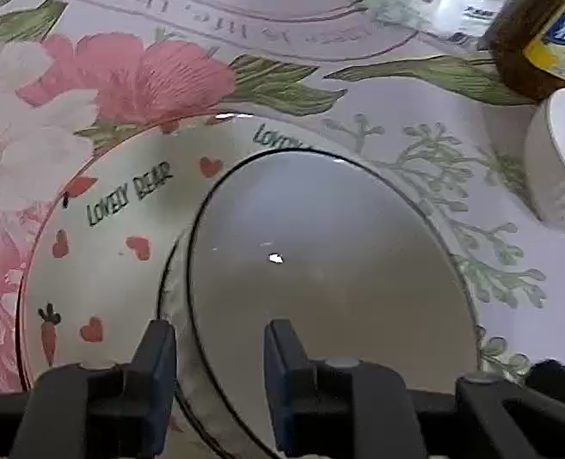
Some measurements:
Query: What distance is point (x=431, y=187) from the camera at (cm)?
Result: 40.5
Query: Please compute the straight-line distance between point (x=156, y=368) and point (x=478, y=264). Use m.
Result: 0.317
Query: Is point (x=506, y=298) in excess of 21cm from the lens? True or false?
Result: True.
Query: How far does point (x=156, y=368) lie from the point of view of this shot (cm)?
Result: 11.0
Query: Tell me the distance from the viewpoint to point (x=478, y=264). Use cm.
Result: 39.1
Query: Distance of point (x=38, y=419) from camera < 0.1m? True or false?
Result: True.
